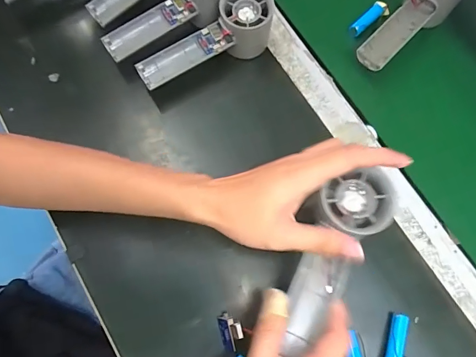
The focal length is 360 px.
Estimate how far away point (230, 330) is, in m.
0.33
